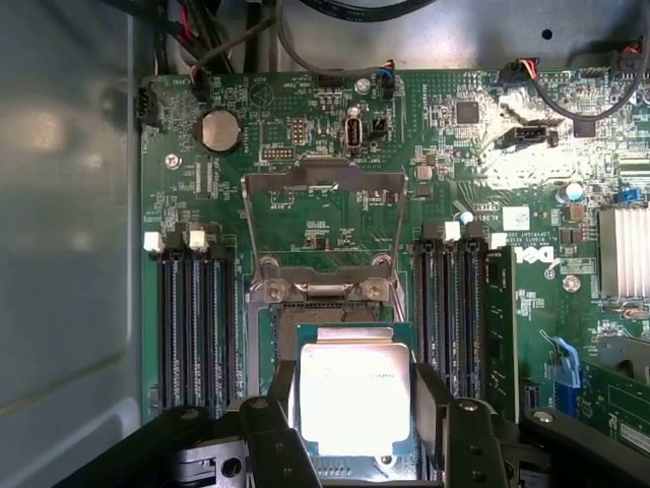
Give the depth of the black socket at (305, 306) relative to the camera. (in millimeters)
Estimated at 191mm.
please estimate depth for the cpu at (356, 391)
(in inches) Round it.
6in or so.
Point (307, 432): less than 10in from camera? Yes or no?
Yes
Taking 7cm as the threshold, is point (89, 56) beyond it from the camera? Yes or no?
Yes
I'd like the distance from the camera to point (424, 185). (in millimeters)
Depth: 196mm.
